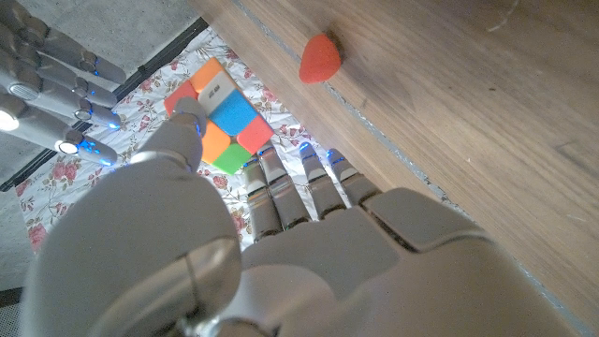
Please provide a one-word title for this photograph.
Robotics
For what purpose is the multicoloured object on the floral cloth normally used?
It is normally used for recreation, by turning its sections until each face shows a single colour.
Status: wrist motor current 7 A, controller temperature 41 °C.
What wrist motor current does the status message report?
7 A
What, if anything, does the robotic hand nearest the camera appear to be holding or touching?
It appears to be touching a multicoloured puzzle cube.
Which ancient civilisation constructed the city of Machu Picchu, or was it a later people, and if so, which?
Machu Picchu was constructed by the Inca, in the fifteenth century.
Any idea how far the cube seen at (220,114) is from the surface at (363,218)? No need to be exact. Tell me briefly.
Around 11 cm.
